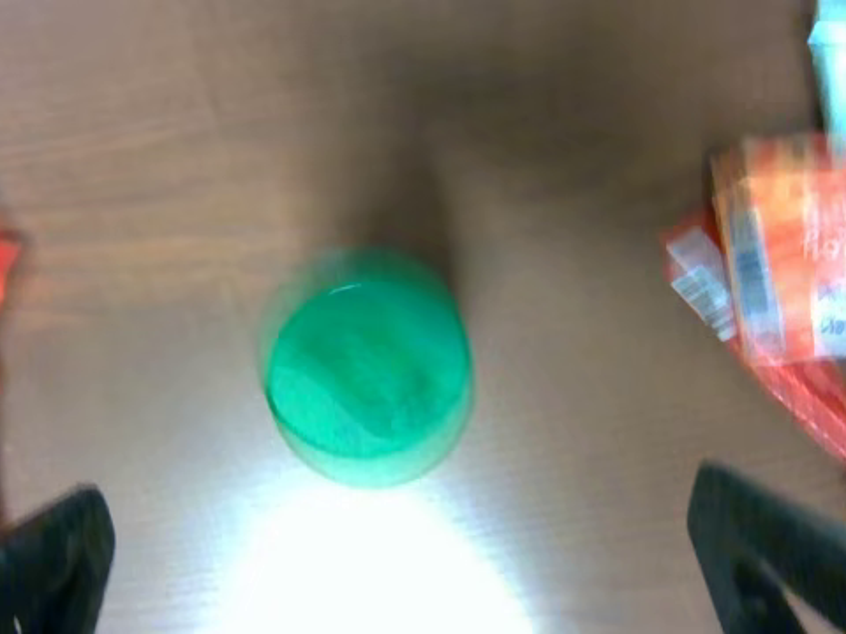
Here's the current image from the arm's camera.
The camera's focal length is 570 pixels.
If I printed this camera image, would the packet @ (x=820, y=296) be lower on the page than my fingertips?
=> No
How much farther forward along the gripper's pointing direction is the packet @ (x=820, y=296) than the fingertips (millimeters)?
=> 130mm
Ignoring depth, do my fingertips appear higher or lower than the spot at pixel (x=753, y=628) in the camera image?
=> Higher
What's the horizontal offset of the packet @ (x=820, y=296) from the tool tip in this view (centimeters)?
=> Right 16.6cm
